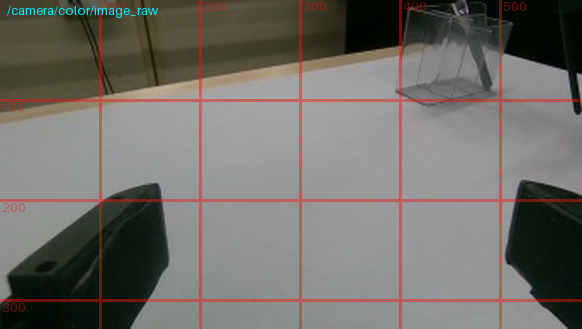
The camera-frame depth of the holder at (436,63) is 40.5 centimetres.
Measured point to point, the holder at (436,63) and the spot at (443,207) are 20.3 centimetres apart.
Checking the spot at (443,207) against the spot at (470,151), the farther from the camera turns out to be the spot at (470,151).
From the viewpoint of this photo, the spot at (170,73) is 151.7 centimetres away.
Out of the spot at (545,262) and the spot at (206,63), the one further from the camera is the spot at (206,63).
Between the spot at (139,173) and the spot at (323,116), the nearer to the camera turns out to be the spot at (139,173).
